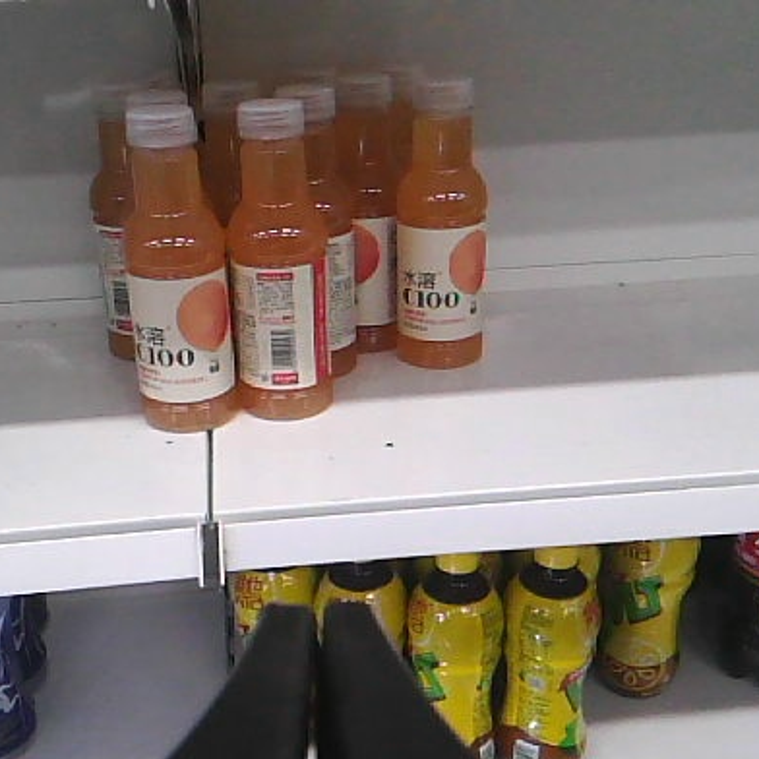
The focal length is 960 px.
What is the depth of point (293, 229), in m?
0.58
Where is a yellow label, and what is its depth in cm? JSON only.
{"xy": [548, 634], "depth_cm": 66.5}
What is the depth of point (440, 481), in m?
0.56
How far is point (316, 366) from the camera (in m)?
0.63
